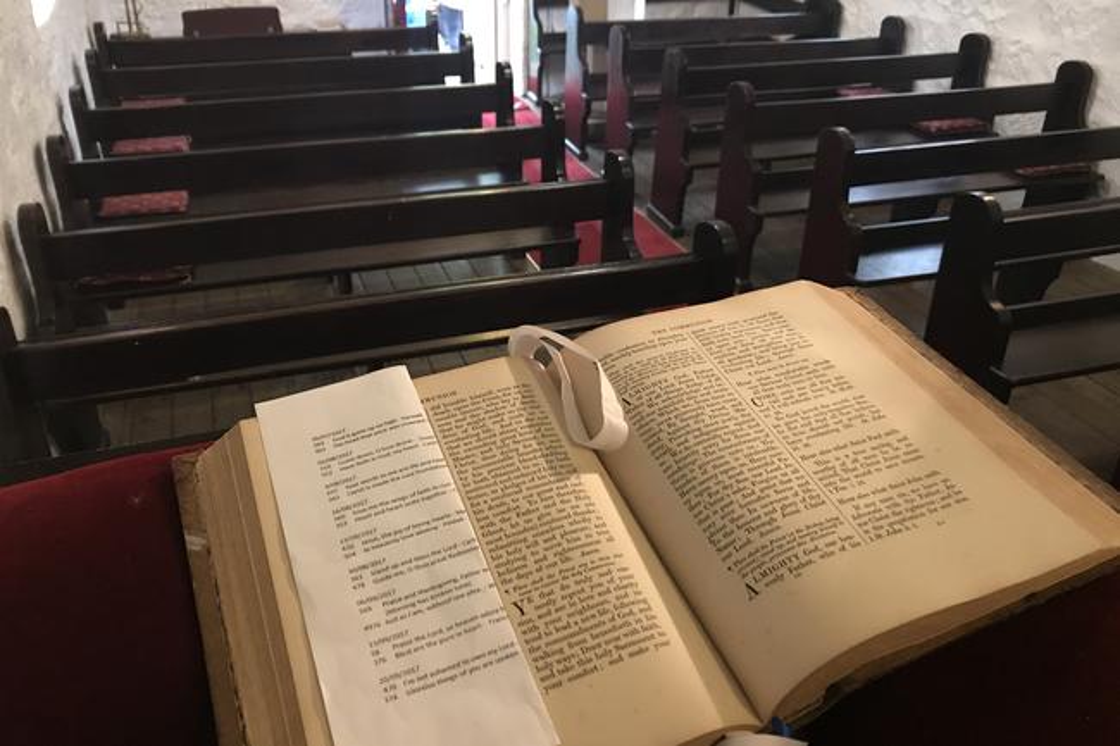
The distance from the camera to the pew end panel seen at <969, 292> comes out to 4.9 m.
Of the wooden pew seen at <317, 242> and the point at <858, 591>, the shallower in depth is the point at <858, 591>.
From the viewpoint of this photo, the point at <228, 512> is 2.8 m away.
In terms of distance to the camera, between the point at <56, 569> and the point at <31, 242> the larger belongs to the point at <31, 242>.
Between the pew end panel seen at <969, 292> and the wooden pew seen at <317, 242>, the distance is 2.3 m.
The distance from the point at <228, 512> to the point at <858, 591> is 1.3 m.
